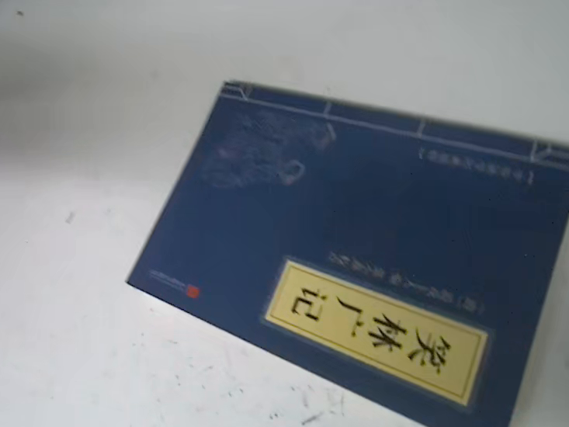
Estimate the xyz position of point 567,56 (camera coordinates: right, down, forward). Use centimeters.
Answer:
(13.4, -7.2, 28.6)

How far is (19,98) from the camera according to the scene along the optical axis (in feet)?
1.217

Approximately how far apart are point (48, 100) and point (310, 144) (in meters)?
0.204

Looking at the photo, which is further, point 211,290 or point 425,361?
point 211,290

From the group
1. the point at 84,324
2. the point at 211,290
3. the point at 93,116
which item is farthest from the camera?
the point at 93,116

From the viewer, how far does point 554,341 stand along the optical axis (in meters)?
0.245

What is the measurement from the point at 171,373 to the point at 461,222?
0.161 m

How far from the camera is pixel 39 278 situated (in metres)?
0.313

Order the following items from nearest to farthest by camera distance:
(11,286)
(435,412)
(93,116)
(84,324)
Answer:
(435,412), (84,324), (11,286), (93,116)

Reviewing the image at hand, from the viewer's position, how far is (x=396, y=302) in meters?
0.252

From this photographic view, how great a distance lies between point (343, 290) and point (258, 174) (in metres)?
0.077

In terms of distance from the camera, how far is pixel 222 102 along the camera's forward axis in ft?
1.034

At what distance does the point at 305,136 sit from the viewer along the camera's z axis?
29.4 cm

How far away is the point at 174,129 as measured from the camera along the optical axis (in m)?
0.328

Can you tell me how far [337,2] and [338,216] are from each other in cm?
13.4

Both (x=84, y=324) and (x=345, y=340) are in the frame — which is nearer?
(x=345, y=340)

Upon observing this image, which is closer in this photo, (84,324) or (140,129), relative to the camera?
(84,324)

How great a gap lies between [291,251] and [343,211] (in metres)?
0.032

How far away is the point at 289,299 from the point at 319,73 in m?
0.130

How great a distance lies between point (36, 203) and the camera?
0.334 metres

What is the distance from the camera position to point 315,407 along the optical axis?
0.255 meters

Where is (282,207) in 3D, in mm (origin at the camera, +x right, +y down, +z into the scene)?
(-3, -3, 282)

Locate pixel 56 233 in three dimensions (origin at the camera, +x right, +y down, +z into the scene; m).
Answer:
(-0.151, 0.012, 0.322)
